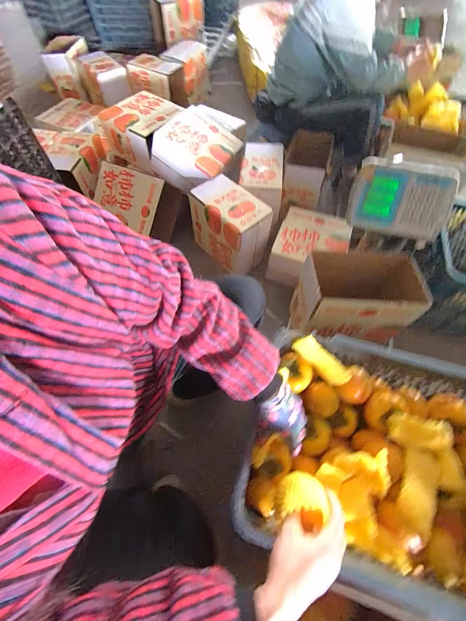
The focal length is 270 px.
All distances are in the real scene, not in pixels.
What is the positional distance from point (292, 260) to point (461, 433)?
2.069 ft

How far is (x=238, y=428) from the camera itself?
828 millimetres

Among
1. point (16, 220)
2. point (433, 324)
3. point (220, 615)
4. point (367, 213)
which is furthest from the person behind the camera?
point (433, 324)

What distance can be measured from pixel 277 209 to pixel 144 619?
1.07 m

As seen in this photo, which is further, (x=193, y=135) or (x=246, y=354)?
(x=193, y=135)

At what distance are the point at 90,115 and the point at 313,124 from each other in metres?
1.14

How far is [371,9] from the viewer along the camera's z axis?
93.1 centimetres

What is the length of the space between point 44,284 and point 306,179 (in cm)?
109.7

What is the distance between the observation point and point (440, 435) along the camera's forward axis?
1.673ft

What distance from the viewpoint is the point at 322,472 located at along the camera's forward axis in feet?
1.48

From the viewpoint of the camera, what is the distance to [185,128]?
1.01 meters

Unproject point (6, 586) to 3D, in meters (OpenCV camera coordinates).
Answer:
(-0.161, 0.197, 0.189)

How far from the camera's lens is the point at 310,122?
1.16m

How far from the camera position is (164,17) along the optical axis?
172.0cm

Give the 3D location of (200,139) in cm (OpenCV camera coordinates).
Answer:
(-12.4, -66.2, 103.0)

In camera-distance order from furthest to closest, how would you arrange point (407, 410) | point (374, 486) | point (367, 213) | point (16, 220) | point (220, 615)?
1. point (367, 213)
2. point (407, 410)
3. point (374, 486)
4. point (220, 615)
5. point (16, 220)

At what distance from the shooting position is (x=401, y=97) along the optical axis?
3.915ft

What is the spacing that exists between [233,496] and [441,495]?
37.5cm

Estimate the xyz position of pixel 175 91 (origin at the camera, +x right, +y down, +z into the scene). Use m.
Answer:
(-0.357, -1.353, 1.647)

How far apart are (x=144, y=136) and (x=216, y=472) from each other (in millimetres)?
1196

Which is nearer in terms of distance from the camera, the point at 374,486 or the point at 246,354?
the point at 246,354

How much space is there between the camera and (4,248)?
16.1 cm

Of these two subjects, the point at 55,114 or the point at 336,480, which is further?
the point at 55,114
